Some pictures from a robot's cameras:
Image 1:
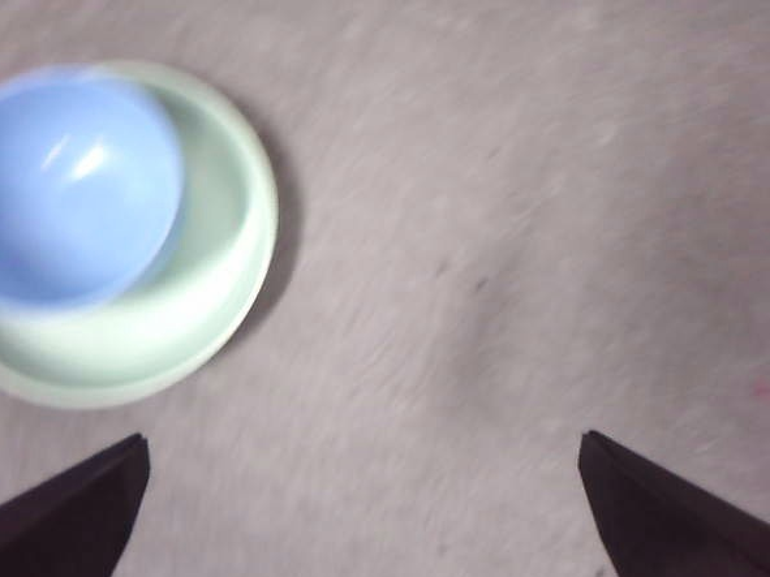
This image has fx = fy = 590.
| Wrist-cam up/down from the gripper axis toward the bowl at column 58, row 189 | up |
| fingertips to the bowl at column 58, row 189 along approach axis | 25.6 cm |
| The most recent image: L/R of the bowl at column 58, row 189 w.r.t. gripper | left |
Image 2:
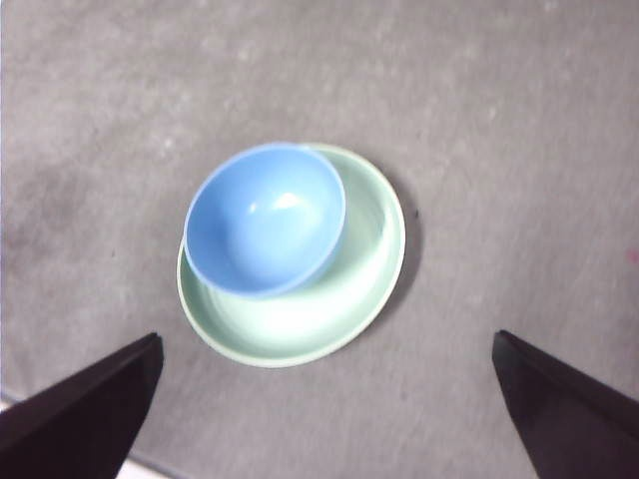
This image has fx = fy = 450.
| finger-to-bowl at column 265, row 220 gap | 30.2 cm |
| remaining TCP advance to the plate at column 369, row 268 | 23.6 cm |
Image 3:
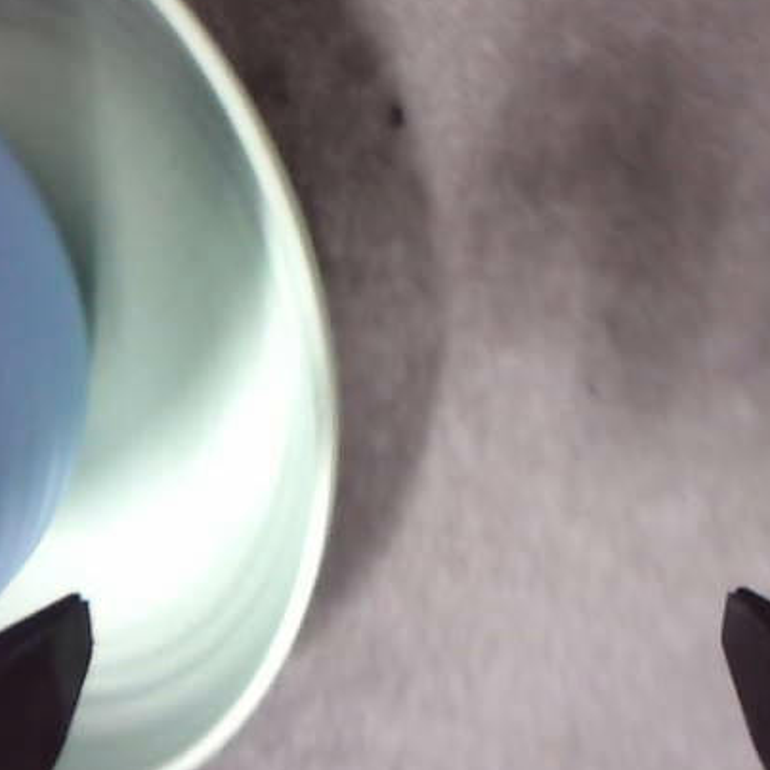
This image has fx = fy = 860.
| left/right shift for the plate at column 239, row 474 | 3.7 cm left |
